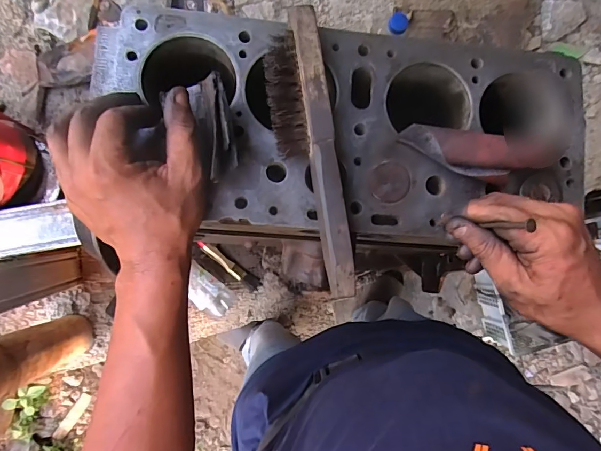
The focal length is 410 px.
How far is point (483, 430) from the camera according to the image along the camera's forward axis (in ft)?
0.77

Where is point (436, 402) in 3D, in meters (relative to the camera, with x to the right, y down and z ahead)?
(0.087, 0.113, 0.259)

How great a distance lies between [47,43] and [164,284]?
2.640ft

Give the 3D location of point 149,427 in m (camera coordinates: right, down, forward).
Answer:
(-0.098, 0.130, 0.262)

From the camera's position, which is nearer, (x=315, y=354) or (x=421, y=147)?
(x=421, y=147)

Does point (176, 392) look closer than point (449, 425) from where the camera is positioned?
No

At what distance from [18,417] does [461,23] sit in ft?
4.95

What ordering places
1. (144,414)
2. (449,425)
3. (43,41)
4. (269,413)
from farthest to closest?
(43,41) → (269,413) → (144,414) → (449,425)

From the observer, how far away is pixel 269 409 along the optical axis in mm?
425

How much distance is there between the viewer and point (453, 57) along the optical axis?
368 mm

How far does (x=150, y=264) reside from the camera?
0.976 ft

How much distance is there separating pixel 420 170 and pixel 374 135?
0.165ft

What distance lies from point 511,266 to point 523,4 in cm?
79.7

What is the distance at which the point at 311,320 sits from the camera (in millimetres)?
1351

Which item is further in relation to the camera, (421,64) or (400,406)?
(421,64)

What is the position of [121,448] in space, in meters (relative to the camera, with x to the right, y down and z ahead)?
(-0.112, 0.139, 0.254)

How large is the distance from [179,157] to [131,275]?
0.10 meters

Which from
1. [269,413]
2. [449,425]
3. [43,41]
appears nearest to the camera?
[449,425]

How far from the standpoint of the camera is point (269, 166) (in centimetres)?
34.5

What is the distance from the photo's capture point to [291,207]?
34.3 cm

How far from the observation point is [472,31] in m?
0.86

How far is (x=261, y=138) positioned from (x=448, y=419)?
24.8 cm

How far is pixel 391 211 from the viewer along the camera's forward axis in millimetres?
353
